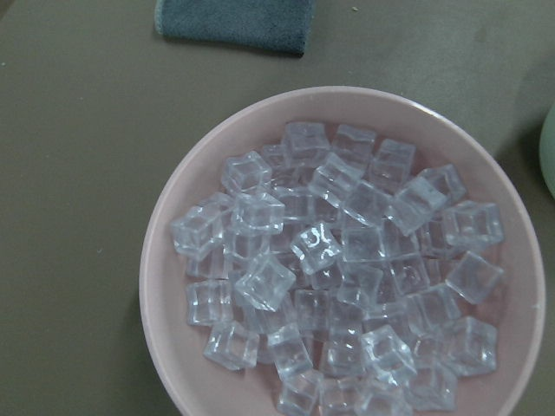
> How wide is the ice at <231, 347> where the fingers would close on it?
1.2 inches
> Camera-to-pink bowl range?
8.3 inches
